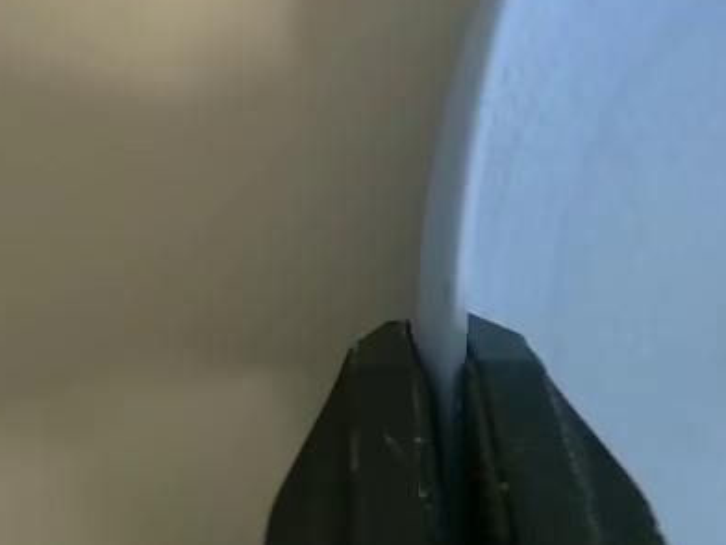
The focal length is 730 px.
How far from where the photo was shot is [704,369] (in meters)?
0.13

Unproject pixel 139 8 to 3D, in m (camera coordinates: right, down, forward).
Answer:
(-0.027, -0.032, 0.089)

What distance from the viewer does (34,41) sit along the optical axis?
0.279 feet

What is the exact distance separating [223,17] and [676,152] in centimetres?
7.8

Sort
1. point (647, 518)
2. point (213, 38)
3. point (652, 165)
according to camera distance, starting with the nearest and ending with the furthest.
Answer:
1. point (647, 518)
2. point (213, 38)
3. point (652, 165)

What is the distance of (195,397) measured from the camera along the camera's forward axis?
94 mm

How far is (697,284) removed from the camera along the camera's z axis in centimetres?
12.7

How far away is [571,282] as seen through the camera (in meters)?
0.11

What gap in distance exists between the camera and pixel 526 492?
6.4 cm

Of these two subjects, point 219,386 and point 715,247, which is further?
point 715,247

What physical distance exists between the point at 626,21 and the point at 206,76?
6.7 centimetres

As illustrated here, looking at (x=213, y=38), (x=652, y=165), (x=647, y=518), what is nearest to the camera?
(x=647, y=518)

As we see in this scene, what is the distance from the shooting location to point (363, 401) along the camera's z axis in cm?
7.2

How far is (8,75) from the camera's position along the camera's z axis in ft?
0.28

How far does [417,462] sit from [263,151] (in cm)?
4.8

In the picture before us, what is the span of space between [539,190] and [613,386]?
37mm

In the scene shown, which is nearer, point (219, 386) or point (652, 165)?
point (219, 386)

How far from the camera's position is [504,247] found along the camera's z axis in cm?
10.3

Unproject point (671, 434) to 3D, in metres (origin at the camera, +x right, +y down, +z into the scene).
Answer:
(0.055, 0.029, 0.128)

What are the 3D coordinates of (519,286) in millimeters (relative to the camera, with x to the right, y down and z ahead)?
(23, 2, 107)

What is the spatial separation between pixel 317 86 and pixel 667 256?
0.07m

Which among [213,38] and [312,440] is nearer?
[312,440]
